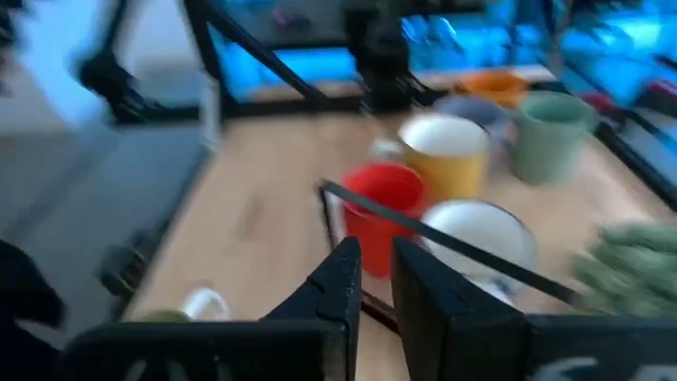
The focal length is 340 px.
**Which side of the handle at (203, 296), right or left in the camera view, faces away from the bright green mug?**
left

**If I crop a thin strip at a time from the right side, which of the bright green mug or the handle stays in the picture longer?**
the handle

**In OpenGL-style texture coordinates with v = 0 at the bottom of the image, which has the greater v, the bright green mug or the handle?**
the bright green mug

